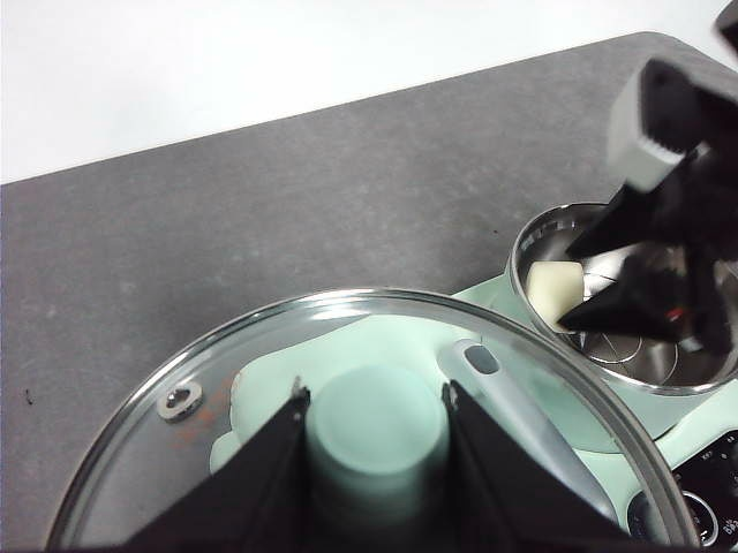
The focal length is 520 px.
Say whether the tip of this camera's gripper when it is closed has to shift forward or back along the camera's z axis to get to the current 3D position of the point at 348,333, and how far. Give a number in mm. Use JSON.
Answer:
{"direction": "forward", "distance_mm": 60}

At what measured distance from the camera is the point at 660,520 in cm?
13.8

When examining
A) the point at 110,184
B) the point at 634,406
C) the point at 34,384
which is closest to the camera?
the point at 634,406

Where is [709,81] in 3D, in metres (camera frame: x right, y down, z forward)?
(0.510, -0.301, 0.806)

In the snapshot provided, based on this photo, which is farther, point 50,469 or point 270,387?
point 50,469

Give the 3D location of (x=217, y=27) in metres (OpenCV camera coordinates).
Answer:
(-0.170, -0.267, 0.561)

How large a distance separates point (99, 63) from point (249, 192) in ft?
0.626

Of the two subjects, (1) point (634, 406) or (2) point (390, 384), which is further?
(1) point (634, 406)

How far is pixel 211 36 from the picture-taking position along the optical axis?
0.565 m

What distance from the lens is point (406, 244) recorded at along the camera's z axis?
0.545m

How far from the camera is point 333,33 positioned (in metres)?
0.633

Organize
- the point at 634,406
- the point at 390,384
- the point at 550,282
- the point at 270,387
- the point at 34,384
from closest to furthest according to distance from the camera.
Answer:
the point at 390,384 < the point at 270,387 < the point at 634,406 < the point at 550,282 < the point at 34,384

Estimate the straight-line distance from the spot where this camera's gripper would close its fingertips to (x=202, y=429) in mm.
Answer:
66

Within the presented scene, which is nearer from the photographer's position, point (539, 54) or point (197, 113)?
point (197, 113)

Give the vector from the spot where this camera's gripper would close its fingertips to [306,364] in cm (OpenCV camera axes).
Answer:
(-2.5, -0.1, 5.0)

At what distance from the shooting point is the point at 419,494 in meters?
0.100

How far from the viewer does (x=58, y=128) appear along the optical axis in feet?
1.816

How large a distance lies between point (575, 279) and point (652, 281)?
0.239 ft

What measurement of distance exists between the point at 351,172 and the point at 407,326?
17.86 inches

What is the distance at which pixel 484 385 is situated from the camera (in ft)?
0.580

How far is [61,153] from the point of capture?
57.5 centimetres

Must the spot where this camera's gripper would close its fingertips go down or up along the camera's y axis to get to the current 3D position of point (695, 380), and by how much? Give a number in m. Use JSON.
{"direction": "down", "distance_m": 0.038}

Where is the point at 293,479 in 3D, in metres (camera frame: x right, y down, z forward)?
(-0.015, 0.037, 0.096)

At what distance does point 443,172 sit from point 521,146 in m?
0.121

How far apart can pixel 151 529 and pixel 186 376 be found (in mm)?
97

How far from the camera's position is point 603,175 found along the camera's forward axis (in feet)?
2.116

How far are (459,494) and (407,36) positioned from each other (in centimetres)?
68.6
